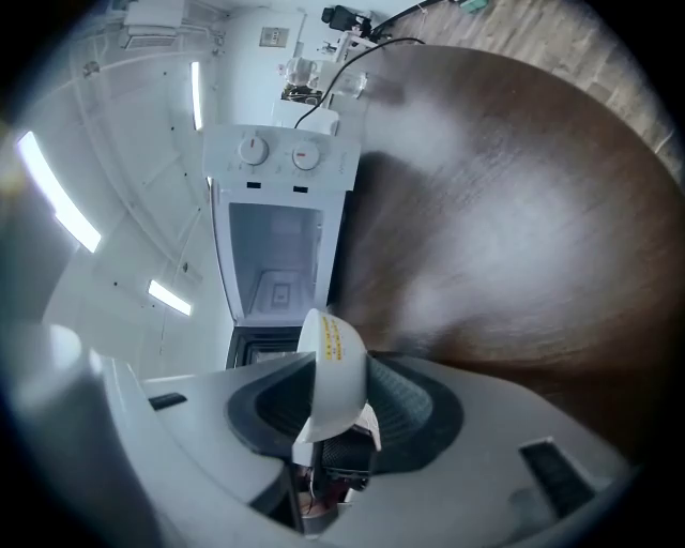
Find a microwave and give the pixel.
277,261
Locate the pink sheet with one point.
I don't see a pink sheet.
